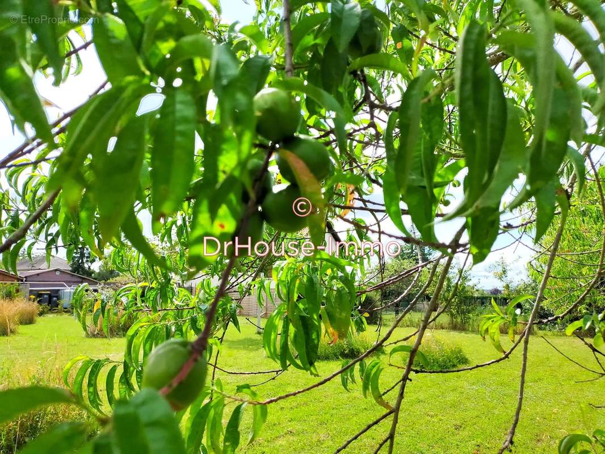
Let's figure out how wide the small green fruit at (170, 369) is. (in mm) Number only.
43
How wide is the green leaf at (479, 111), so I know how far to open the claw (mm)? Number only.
28
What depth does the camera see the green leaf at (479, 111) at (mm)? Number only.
338
